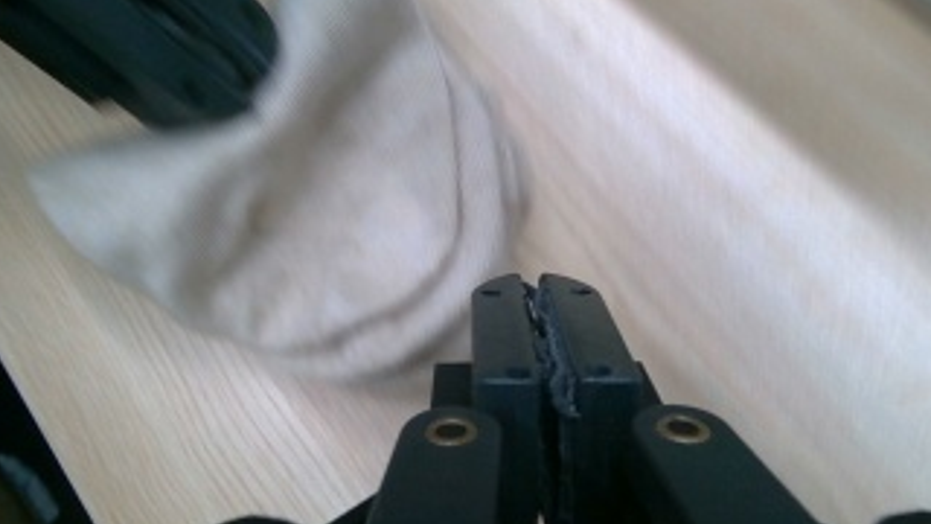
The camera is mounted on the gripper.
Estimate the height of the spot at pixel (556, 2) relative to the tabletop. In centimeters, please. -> About 0.0cm.
